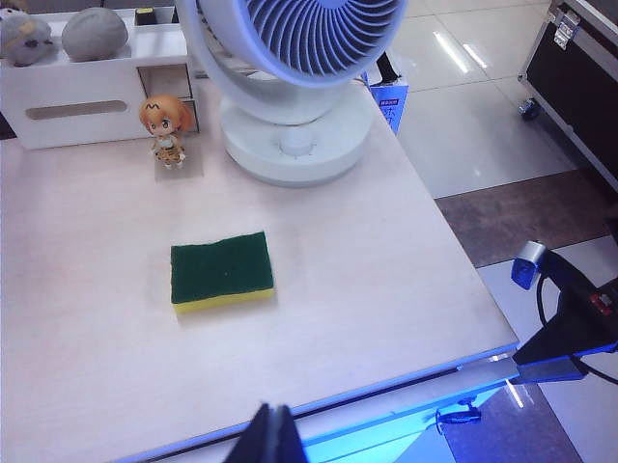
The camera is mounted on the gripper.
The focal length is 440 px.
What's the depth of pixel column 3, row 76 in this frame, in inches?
It's about 19.8 in away.
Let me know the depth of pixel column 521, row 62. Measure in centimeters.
It's roughly 215.7 cm from the lens.
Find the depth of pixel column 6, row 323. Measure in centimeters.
Roughly 44.3 cm.
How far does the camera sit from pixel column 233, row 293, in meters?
About 0.444 m from the camera.
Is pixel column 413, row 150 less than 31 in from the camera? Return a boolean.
false
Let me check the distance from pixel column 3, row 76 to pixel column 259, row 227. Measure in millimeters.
That's roughly 339 mm.
